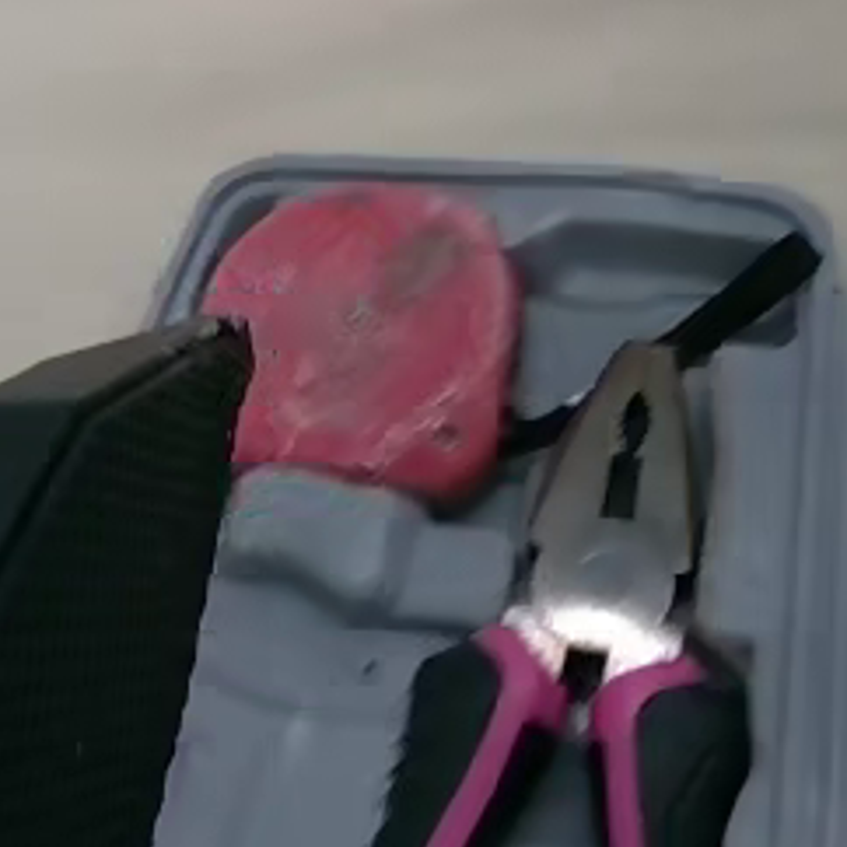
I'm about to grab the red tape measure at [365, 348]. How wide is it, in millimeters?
57

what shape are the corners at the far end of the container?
they're rounded.

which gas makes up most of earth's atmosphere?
it's mostly nitrogen, at about 78 percent.

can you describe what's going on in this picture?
a grey molded plastic tray sits on a pale surface, holding a pair of pliers with black and pink handles and a rounded red object that looks like a tape measure. a black gripper finger reaches in from the left, with its tip right by the red object.

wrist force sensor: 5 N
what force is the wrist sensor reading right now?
the wrist sensor reads 5 N.

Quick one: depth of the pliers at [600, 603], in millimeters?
203

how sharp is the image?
pretty soft and blurry

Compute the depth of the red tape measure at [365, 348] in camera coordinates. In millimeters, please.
232

